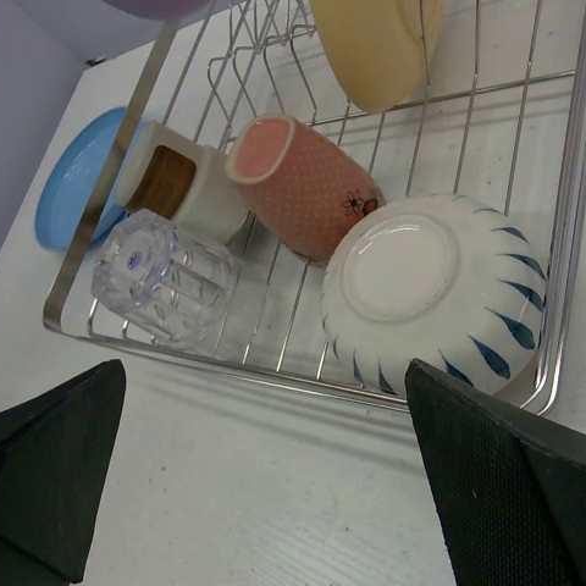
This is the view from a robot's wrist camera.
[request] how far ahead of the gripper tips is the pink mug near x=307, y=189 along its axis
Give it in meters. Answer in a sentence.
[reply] Counting only the direction the gripper points, the pink mug near x=307, y=189 is ahead of the jaw tips by 0.121 metres.
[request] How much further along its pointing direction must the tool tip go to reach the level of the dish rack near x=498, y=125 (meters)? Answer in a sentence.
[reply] Ignoring sideways offset, the dish rack is ahead of the fingertips along the gripper's pointing direction by 0.198 metres.
